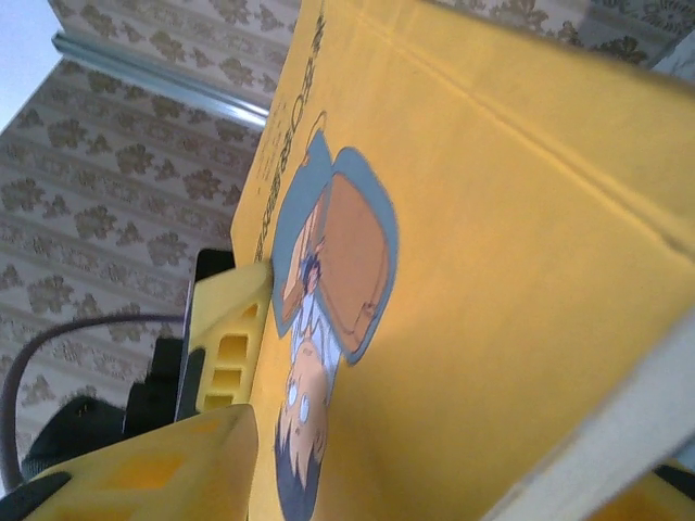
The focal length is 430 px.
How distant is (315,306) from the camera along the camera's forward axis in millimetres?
108

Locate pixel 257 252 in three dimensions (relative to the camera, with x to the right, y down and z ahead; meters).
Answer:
(-0.041, -0.003, 0.189)

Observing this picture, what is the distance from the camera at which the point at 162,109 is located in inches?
33.27

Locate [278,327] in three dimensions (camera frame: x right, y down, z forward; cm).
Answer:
(-2.3, 2.2, 13.8)

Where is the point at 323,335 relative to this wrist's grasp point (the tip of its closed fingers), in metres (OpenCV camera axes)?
(-0.008, -0.018, 0.007)

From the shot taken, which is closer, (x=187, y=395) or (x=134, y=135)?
(x=187, y=395)

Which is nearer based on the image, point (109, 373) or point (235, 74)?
point (109, 373)

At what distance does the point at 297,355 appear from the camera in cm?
11.5

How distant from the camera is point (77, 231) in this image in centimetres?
73.8

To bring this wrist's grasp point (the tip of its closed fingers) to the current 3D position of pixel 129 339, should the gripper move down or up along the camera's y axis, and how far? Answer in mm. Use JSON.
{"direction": "down", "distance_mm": 94}

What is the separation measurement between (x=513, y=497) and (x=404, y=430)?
21 millimetres

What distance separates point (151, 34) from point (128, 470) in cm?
88.3

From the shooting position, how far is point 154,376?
191mm

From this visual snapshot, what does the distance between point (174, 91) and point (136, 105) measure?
3.16 inches

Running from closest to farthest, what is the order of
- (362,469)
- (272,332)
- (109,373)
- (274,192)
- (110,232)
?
1. (362,469)
2. (272,332)
3. (274,192)
4. (109,373)
5. (110,232)

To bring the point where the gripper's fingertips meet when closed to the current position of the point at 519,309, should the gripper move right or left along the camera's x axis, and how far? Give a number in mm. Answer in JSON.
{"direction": "right", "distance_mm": 18}

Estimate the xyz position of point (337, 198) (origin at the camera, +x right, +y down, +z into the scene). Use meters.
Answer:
(-0.004, -0.016, 0.110)

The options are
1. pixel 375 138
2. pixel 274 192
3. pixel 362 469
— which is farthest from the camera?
pixel 274 192

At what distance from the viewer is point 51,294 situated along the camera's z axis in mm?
697

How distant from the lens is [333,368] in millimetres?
91

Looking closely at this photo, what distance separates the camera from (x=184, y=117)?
0.846 m

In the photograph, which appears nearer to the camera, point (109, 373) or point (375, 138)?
point (375, 138)

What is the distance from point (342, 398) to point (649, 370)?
0.059 meters

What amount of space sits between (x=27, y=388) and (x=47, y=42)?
2.073 ft

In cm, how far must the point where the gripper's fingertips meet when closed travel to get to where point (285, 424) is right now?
2.9

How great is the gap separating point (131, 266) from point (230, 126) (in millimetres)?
336

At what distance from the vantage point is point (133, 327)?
2.283 ft
